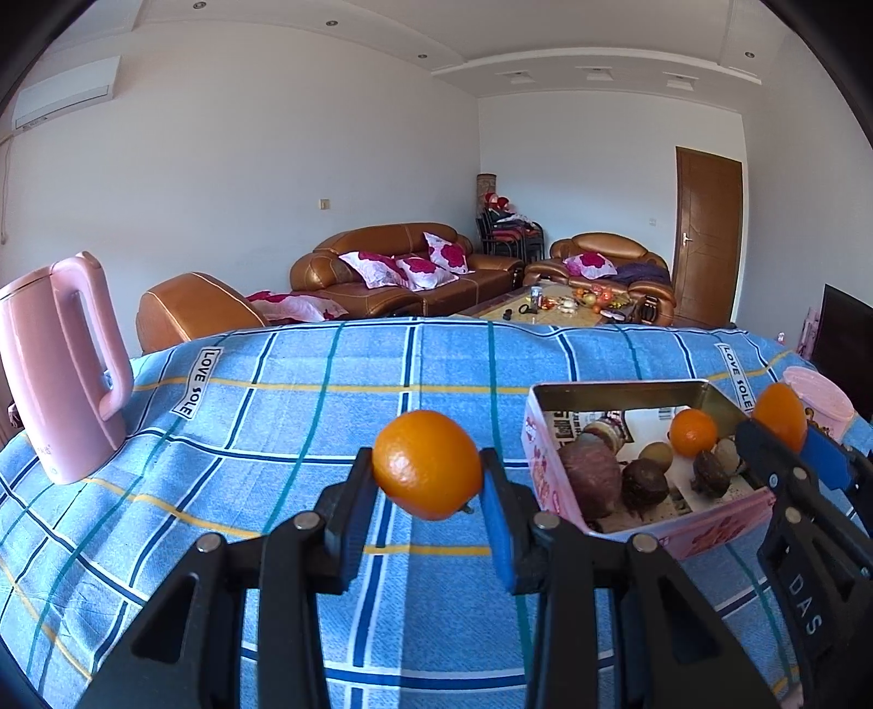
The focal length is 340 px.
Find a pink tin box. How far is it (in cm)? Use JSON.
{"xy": [686, 535], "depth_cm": 12.4}
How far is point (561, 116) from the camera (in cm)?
299.4
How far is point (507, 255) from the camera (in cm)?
361.1
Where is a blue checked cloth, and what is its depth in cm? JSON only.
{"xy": [425, 629], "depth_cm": 12.6}
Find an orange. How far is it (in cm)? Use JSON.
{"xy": [425, 458], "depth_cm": 10.0}
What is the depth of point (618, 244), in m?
3.015
